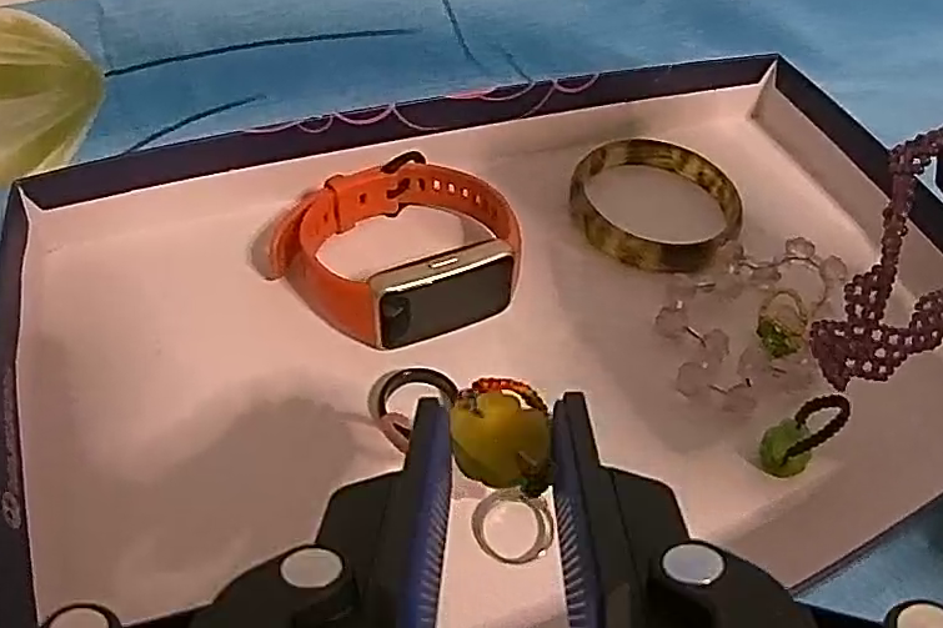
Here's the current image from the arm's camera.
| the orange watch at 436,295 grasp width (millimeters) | 70 |
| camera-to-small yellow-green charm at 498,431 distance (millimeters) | 123 |
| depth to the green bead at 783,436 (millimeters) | 192 |
